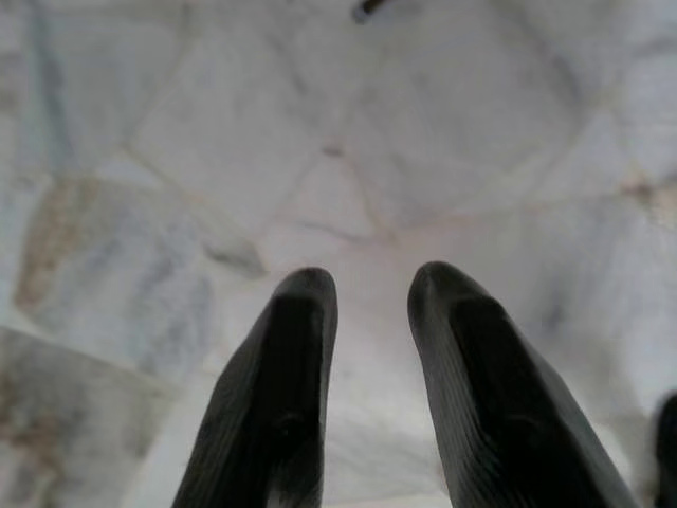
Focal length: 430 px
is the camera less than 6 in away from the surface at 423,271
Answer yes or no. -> Yes
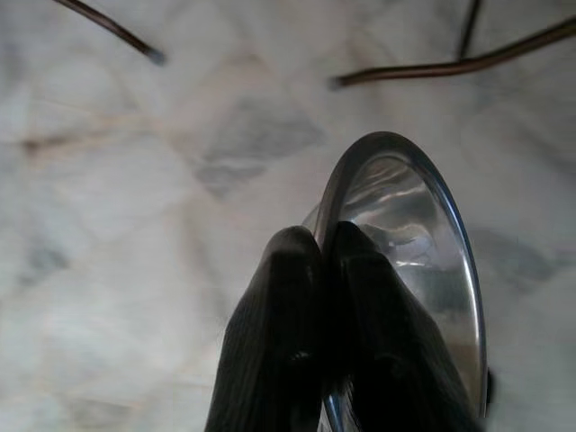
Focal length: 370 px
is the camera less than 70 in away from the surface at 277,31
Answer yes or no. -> Yes
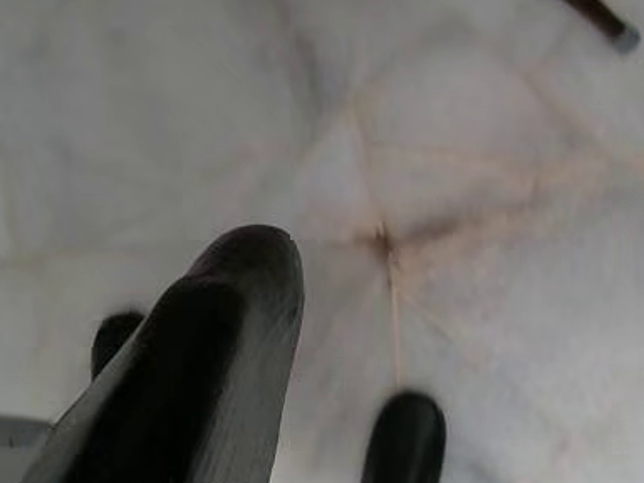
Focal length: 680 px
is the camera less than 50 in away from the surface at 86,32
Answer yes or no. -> Yes
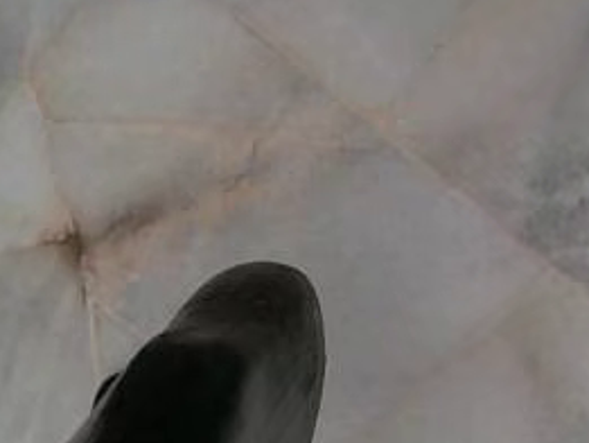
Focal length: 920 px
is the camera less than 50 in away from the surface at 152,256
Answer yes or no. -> Yes
